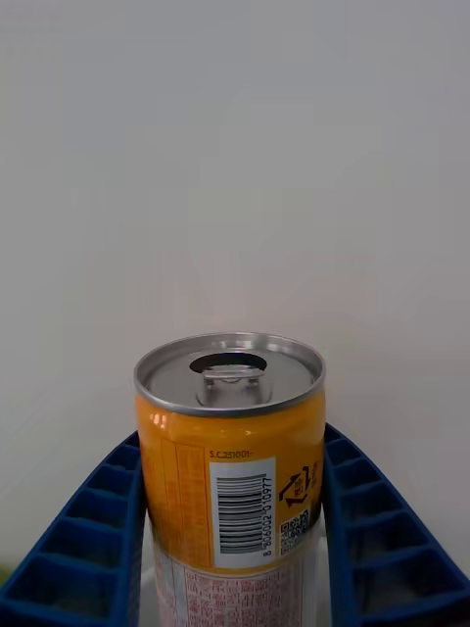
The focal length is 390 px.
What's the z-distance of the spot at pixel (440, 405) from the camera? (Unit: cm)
roughly 21 centimeters
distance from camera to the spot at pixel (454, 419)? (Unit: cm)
roughly 21 centimeters
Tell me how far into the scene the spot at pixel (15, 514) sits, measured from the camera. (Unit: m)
roughly 0.26 meters
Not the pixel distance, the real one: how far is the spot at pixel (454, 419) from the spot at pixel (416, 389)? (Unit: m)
roughly 0.03 meters
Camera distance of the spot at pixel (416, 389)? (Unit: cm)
roughly 21 centimeters
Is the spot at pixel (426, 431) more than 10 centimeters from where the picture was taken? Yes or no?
yes
